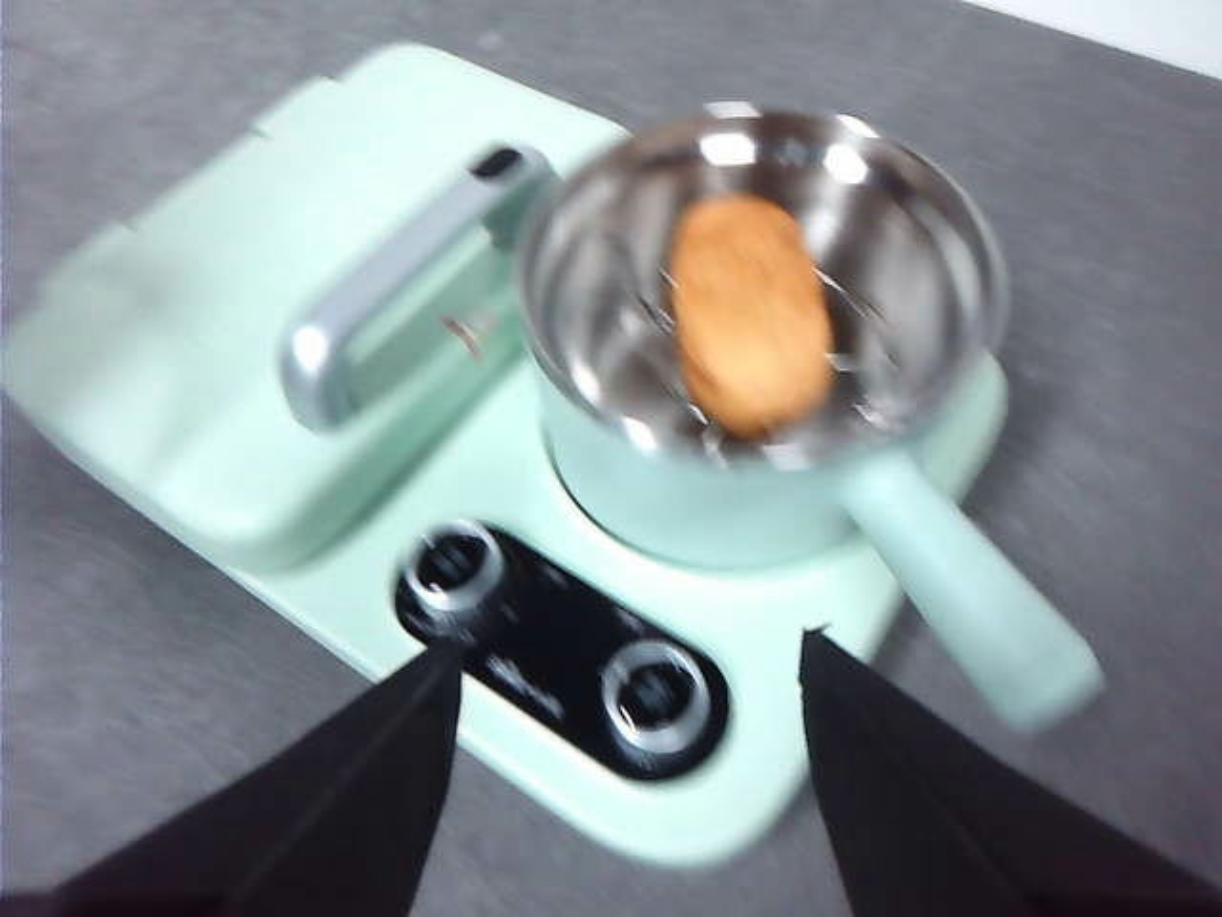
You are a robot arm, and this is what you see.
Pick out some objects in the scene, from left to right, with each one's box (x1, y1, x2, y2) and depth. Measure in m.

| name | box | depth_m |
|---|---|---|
| mint green toy stove | [6, 46, 1004, 865] | 0.273 |
| mint green pot | [521, 105, 1102, 728] | 0.300 |
| orange toy food | [670, 195, 834, 437] | 0.275 |

